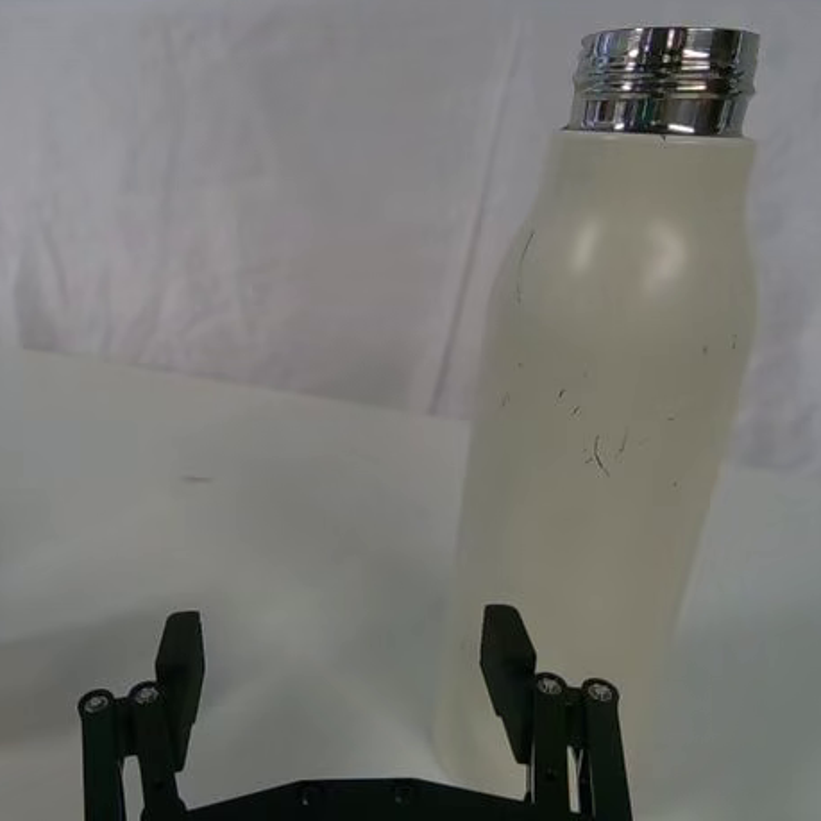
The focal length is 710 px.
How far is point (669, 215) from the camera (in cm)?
14.6
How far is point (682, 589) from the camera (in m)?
0.179
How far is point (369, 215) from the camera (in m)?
0.570
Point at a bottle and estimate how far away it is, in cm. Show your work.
Position in the image: (621, 306)
Edges: (478, 391), (728, 426)
Span in the image = sqrt((728 - 478)^2 + (426 - 391)^2) = 252 px
Physical span ≈ 5.8 cm
Depth = focal length * physical span / span in the image = 710 * 5.8 / 252 = 16.3 cm
